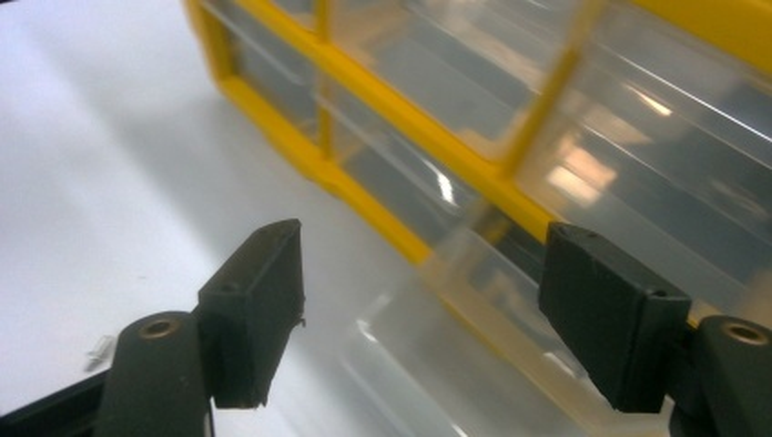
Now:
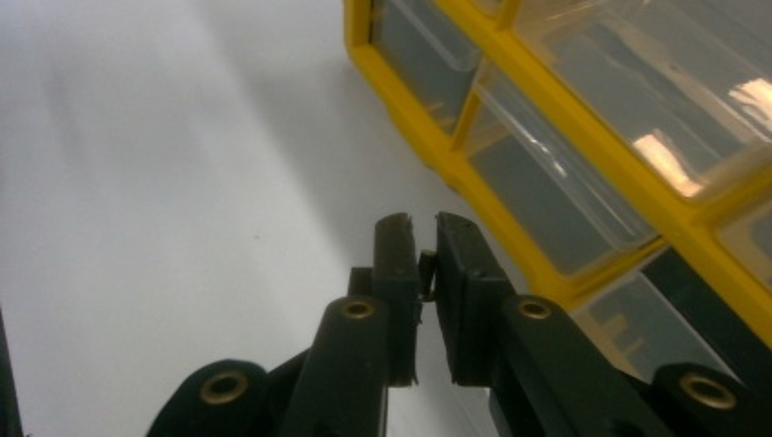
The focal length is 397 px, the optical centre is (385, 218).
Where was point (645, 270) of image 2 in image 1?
[475, 227]
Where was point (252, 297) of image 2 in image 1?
hidden
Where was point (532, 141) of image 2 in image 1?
[371, 135]
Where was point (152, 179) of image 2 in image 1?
[17, 241]
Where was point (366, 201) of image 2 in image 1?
[252, 222]
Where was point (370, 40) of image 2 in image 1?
[236, 73]
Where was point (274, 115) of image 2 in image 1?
[148, 157]
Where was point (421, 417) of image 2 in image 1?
[328, 415]
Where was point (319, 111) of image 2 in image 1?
[195, 146]
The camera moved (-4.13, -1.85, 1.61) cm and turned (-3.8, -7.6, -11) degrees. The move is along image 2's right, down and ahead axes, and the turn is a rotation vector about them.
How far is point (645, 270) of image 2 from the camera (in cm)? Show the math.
Match in image 1: (475, 227)
Lens distortion: small
Without the rotation = (475, 227) rotated by (3.8, 7.6, 11) degrees = (531, 223)
Shift in x = 531 − 645 = -114 px
Pixels from centre = 531 − 385 = 146 px
Depth = (focal length × move right − pixels from centre × move ahead) / shift = (397 × (-4.13) − 146 × 1.61) / (-114) = (-1639.61 − 235.06) / (-114) = -1874.67 / (-114) = 16.4 cm
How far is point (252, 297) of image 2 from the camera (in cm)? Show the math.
Match in image 1: hidden, so can't triangulate
Depth by eye ≈ 23.7 cm
